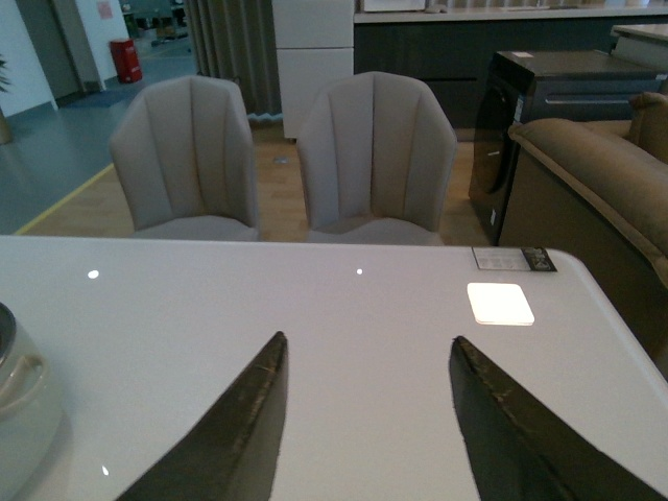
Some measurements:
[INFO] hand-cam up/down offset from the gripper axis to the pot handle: Down by 0.229 m.
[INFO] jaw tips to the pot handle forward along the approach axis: 0.184 m.
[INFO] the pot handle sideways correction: Left by 0.299 m.
